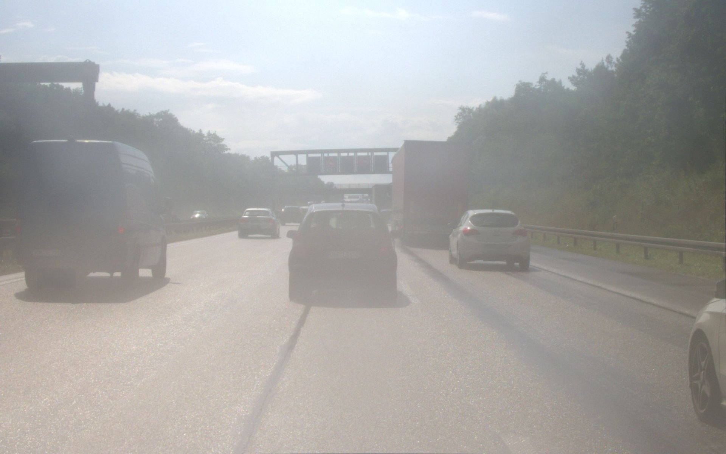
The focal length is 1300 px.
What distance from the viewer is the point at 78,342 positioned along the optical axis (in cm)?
1427

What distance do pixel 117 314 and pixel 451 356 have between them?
6.20m

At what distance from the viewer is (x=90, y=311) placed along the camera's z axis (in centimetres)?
1854

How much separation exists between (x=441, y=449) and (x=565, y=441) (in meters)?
0.86

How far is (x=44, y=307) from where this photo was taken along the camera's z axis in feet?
62.3

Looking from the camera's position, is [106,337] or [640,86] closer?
[106,337]

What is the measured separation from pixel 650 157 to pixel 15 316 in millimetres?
52826

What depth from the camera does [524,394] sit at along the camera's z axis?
1047cm

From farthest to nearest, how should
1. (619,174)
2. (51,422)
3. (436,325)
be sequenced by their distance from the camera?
(619,174) > (436,325) > (51,422)

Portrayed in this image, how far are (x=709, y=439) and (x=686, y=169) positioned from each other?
168 feet

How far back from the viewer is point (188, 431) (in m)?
8.91

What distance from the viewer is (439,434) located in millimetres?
8593

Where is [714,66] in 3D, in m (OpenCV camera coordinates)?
(14.07, -6.15, 51.56)

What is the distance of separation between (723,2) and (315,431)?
137 feet

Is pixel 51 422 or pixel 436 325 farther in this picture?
pixel 436 325

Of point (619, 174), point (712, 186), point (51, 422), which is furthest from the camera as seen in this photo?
point (619, 174)

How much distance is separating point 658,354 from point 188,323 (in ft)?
19.7

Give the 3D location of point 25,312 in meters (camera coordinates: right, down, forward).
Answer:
(-4.68, 1.26, 18.11)

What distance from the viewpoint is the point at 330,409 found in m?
9.85

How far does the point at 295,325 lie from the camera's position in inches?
648

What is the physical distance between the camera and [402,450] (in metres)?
8.10

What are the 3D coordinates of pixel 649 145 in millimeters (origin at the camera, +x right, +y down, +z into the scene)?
(15395, -4062, 68951)

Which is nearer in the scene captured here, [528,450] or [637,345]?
[528,450]
